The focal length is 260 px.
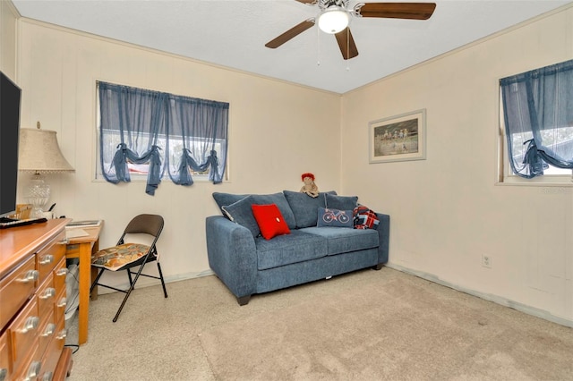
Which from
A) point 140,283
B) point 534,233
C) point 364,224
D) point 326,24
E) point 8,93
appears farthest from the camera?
point 364,224

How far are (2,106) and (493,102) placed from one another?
3508mm

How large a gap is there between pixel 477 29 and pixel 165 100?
3074mm

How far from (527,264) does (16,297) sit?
10.7 feet

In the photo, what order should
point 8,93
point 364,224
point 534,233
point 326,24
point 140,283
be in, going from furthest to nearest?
point 364,224 > point 140,283 > point 534,233 > point 326,24 > point 8,93

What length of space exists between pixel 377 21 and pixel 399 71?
120 centimetres

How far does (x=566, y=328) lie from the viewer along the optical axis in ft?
6.59

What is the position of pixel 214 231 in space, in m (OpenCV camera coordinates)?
(-0.74, 0.42, 2.73)

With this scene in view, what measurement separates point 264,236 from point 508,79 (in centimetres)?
269

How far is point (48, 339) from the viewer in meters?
1.14

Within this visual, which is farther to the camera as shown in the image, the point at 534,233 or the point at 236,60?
the point at 236,60

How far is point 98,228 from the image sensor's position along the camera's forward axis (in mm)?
2174

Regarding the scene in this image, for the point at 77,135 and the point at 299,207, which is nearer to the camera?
the point at 77,135

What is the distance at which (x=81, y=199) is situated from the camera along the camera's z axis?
246 cm

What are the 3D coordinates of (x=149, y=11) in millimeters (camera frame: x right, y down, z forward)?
(-1102, -1448, 2131)

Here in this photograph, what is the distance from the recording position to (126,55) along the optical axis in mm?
2637

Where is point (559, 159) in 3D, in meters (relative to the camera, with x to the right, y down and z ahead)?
(2.17, -0.25, 2.10)

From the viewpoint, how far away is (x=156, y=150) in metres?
2.76

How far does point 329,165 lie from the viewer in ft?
13.5

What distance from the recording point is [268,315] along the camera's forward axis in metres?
2.18

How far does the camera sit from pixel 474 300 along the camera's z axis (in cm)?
248

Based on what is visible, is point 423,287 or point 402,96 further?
point 402,96

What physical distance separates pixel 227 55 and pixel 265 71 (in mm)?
568
